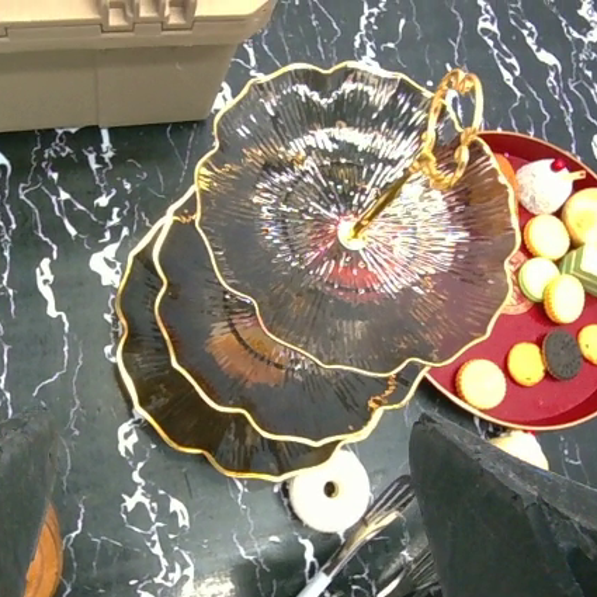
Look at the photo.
**From the tips of the fingers, how far forward along the approach axis is the pale donut @ <327, 495> in centimeters?**
14.9 cm.

**right of the claw: the pale donut @ <327, 495>? Yes or no?**
Yes.

